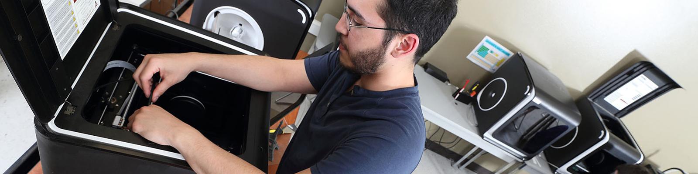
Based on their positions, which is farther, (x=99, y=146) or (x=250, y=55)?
(x=250, y=55)

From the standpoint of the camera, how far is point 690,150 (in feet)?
6.98

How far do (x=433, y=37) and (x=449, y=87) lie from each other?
1490 mm

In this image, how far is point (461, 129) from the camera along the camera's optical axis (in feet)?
6.79

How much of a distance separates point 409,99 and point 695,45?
1.83 metres

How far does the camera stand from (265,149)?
70cm

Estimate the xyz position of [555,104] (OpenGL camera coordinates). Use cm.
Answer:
(92, -8, -174)

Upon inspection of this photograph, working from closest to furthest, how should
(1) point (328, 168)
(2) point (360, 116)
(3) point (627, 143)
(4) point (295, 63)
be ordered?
(1) point (328, 168) < (2) point (360, 116) < (4) point (295, 63) < (3) point (627, 143)

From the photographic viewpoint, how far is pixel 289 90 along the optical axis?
1.02m

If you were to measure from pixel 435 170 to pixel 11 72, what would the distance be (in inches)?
101

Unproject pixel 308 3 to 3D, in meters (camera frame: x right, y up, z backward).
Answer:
(-0.12, 0.24, -1.11)

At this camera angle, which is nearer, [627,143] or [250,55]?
[250,55]

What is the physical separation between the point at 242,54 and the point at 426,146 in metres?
2.17

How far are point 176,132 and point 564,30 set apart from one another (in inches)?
77.9

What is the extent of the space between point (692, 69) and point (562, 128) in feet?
2.46

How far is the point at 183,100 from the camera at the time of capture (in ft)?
2.62

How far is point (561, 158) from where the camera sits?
205 cm

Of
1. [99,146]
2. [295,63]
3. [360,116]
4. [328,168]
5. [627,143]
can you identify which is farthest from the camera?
[627,143]

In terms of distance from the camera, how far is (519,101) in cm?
176

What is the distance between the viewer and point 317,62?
1.04 metres

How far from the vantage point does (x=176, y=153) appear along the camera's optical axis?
589 millimetres

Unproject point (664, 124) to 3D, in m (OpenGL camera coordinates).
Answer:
(1.70, -0.20, -2.11)

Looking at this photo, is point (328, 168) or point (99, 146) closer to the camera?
point (99, 146)
